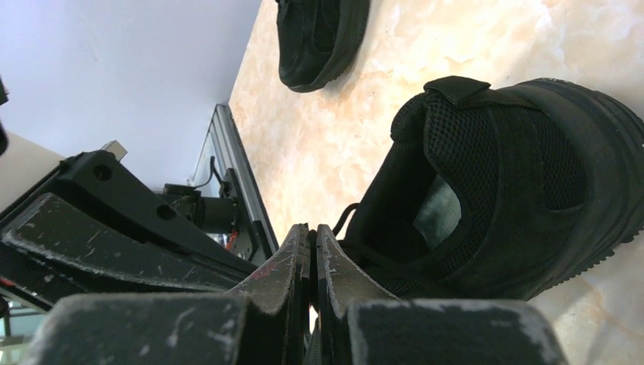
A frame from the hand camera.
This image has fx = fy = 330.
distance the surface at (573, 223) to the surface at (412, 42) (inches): 8.2
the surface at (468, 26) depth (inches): 9.4
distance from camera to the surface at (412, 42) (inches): 11.1
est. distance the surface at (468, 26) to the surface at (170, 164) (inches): 30.0
